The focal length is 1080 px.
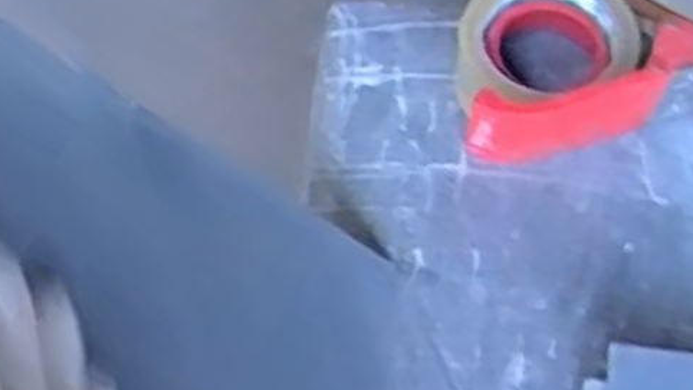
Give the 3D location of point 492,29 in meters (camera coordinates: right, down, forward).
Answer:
(0.087, -0.098, 0.641)

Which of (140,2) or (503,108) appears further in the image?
(140,2)

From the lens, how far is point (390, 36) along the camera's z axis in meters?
0.677

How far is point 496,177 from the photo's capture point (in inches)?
25.05

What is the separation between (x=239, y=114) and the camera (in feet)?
4.968

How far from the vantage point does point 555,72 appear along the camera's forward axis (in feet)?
2.190

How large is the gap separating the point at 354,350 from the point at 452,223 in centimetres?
10.0

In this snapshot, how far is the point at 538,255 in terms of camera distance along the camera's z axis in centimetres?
61.5

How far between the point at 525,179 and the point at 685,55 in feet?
0.370

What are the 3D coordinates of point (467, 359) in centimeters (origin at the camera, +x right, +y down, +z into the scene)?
(6.6, 9.0, 58.9)

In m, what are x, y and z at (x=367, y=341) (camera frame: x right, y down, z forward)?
(0.011, 0.079, 0.580)

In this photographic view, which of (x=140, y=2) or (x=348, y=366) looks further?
(x=140, y=2)

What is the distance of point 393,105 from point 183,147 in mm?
211

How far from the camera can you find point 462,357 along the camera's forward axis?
0.589 meters

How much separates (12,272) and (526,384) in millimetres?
313

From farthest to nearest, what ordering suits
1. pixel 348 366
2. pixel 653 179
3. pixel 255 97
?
pixel 255 97 → pixel 653 179 → pixel 348 366

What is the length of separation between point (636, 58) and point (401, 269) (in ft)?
0.591

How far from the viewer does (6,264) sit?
366mm

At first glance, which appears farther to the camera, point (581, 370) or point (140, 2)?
point (140, 2)

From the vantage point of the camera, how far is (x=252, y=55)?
4.984 ft

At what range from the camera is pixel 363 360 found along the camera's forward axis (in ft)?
1.899

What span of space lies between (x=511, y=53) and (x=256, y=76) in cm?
87.2

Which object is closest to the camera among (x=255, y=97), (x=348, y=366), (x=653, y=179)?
(x=348, y=366)
